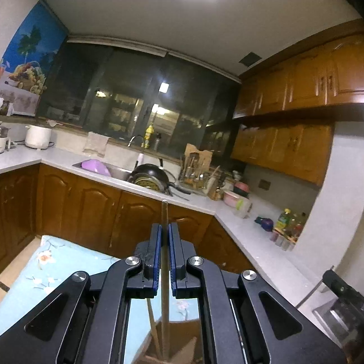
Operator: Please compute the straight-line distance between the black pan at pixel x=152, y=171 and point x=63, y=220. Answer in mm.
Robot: About 835 millimetres
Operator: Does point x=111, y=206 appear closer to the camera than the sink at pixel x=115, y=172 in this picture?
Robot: Yes
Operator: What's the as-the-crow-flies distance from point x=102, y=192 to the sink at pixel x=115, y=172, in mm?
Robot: About 399 millimetres
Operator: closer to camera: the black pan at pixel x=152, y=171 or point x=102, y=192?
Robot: Point x=102, y=192
